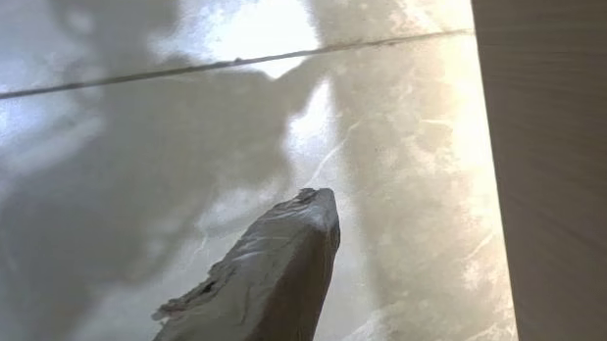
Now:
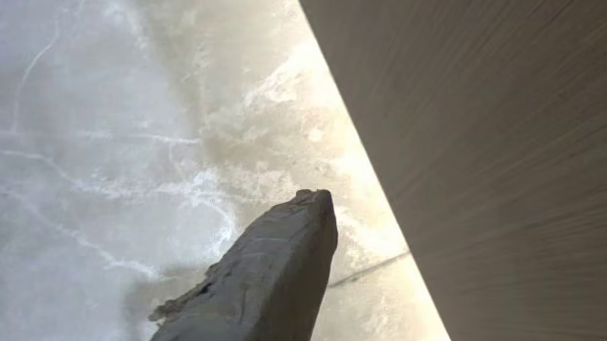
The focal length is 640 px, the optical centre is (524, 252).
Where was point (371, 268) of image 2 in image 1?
[409, 38]
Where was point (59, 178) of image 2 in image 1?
out of view
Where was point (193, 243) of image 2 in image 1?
out of view
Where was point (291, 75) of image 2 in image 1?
out of view
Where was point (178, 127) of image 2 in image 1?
out of view
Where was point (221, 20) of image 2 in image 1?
out of view
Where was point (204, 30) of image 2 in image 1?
out of view
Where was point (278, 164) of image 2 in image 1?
out of view
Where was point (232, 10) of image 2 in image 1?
out of view
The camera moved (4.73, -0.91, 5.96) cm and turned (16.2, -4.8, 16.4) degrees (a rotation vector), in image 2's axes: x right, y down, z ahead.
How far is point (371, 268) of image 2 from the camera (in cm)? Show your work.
In image 1: (409, 38)
Lens distortion: small
Without the rotation = (409, 38) rotated by (-16.2, 4.8, -16.4) degrees = (440, 256)
Disparity in x = 440 - 371 = 69 px
Pixels from centre = 440 - 524 = -84 px
Depth = (focal length * move right - pixels from centre * move ahead) / disparity = (640 * 4.73 - (-84) * 5.96) / 69 = (3027.2 - (-500.64)) / 69 = 3527.84 / 69 = 51.1 cm
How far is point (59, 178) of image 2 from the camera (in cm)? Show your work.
In image 1: out of view, so can't triangulate
Depth by eye ≈ 45.1 cm
